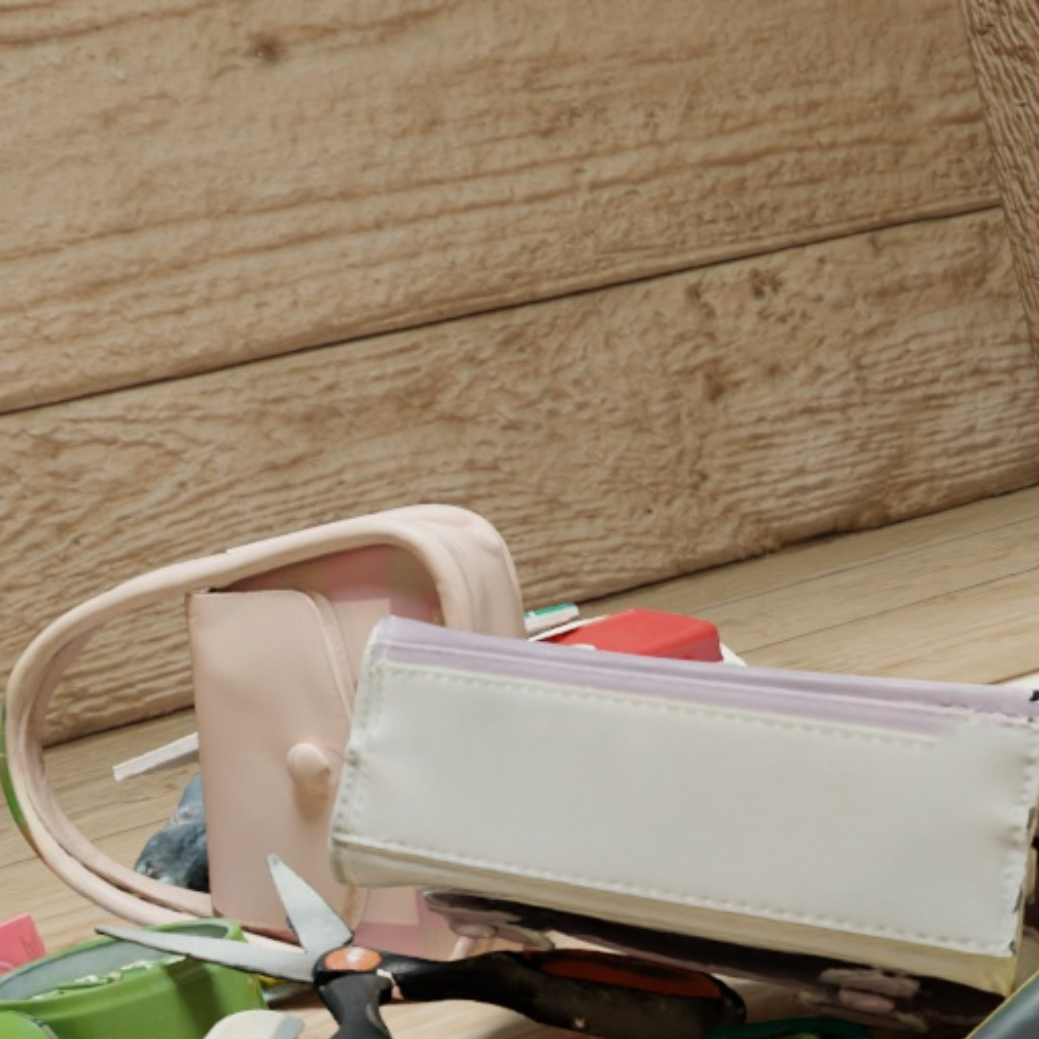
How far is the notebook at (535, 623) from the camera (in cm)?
97.1
